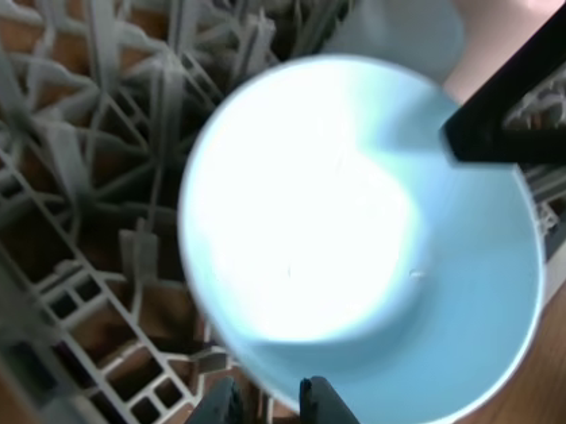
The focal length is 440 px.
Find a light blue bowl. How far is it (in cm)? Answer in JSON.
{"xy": [359, 243], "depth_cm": 17.3}
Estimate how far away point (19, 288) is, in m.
0.196
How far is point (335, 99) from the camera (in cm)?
15.0
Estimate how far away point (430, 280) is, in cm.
17.4
